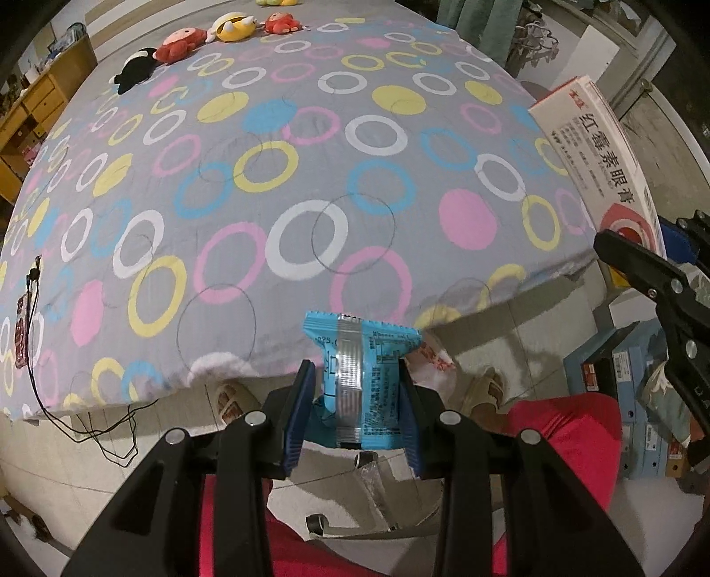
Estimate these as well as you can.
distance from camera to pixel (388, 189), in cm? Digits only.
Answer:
36.0
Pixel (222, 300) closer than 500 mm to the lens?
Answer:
yes
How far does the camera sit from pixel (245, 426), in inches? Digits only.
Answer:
2.8
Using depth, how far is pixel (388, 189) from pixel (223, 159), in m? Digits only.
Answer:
0.267
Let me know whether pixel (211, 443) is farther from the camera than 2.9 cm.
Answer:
yes
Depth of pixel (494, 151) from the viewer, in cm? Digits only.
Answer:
41.0
